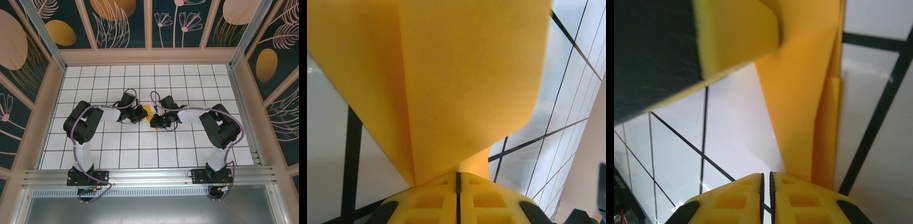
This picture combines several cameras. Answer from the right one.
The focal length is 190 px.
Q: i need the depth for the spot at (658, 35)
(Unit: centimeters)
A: 5.2 centimeters
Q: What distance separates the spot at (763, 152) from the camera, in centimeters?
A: 10.5 centimeters
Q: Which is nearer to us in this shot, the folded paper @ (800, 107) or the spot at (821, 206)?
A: the spot at (821, 206)
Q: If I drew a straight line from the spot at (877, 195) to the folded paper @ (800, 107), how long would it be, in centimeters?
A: 4.6 centimeters
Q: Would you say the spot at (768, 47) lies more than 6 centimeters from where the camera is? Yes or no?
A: yes
